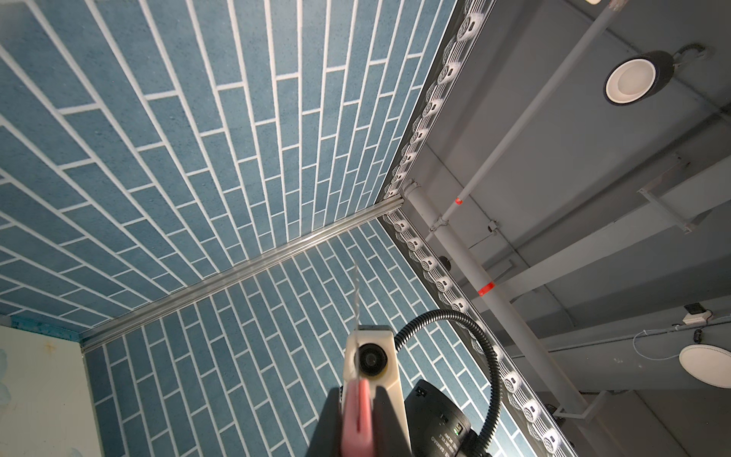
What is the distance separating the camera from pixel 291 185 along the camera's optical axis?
1.893 ft

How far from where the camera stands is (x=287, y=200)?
618 mm

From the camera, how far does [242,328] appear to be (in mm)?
686

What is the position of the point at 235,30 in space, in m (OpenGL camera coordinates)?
(-0.141, 0.241, -0.302)

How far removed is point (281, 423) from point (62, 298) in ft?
1.643

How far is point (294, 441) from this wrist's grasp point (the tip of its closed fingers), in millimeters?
641

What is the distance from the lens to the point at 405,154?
2.397 ft

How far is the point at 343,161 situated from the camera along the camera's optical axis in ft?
1.985

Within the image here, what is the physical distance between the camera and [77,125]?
295 millimetres

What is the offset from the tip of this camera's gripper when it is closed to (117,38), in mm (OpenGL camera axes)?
(-238, 251, -165)

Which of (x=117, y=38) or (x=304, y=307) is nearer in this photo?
(x=117, y=38)

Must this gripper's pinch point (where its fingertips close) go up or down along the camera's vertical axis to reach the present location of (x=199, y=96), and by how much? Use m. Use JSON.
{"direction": "up", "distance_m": 0.240}

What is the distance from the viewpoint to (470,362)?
738 mm

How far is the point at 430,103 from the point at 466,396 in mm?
709

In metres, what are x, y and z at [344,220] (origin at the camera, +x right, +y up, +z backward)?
(-0.038, 0.090, -0.853)

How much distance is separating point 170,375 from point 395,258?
0.670 meters

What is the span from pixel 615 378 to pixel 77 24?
2.870 m

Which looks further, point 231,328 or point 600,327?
point 600,327

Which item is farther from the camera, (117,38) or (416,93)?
(416,93)

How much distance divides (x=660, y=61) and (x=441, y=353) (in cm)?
128.3

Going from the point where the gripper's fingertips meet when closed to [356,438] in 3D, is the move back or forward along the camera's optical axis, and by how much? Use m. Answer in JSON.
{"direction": "back", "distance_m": 0.024}

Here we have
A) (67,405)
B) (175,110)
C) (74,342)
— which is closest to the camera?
(175,110)

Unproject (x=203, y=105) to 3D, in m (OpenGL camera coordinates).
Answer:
(-0.207, 0.184, -0.349)

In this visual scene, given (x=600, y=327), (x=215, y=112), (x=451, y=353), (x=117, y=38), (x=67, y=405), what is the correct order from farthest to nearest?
1. (x=600, y=327)
2. (x=451, y=353)
3. (x=67, y=405)
4. (x=215, y=112)
5. (x=117, y=38)

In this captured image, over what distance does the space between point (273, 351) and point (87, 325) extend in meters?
0.417

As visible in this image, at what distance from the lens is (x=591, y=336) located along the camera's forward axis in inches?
76.91

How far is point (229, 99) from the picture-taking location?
0.360 m
